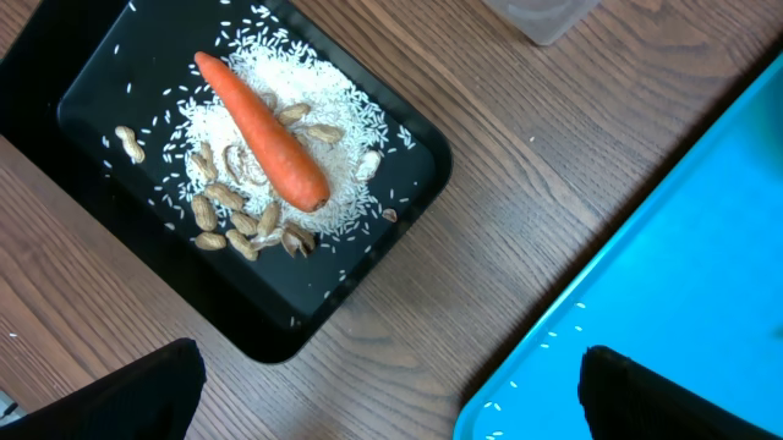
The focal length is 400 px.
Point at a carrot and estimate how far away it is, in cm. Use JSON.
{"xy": [295, 175], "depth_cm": 23.7}
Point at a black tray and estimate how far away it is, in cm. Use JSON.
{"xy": [66, 102], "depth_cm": 28.8}
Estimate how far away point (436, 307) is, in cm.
27.7
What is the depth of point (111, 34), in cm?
28.0
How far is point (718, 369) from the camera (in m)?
0.258
